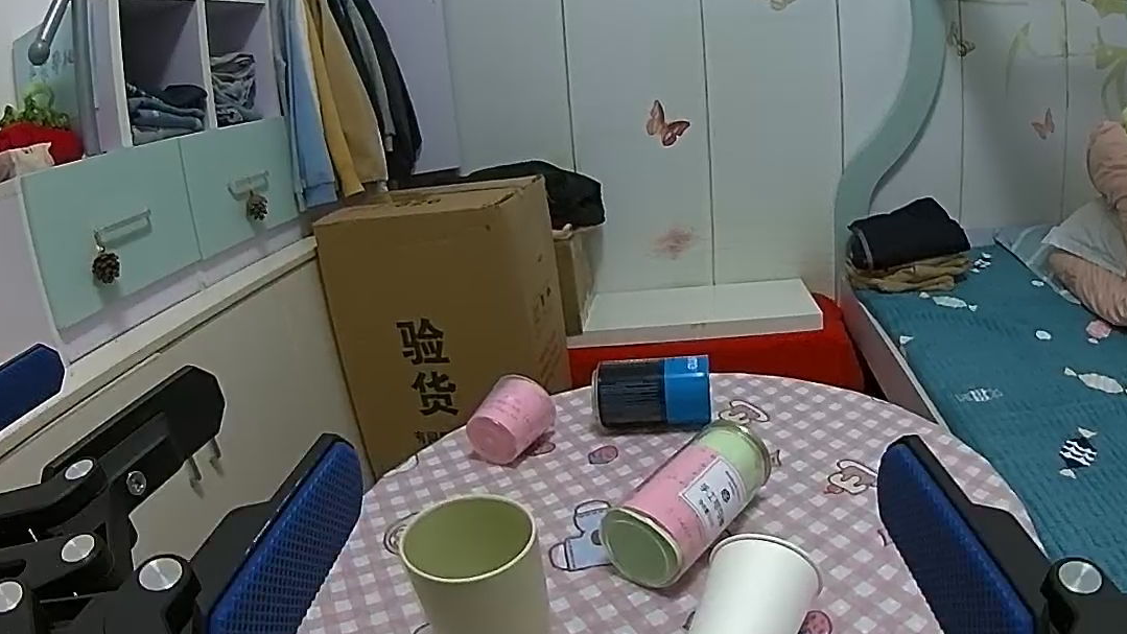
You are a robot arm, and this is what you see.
Which of the pink cup located at [514, 413] or the green cup located at [468, 555] would a wiper moving downward from the image's top border reach sooner? the pink cup
Which direction, left or right as seen by the camera, moves the white paper cup located at [764, 583] horizontally farther from the pink cup located at [514, 413]? right
Which direction, right or left from the camera's perspective, does the white paper cup located at [764, 583] travel if someone pushes it directly away from the pink cup located at [514, 413]? right
If the camera fired its flash, would the white paper cup located at [764, 583] catch less of that light than the pink cup located at [514, 413]? no
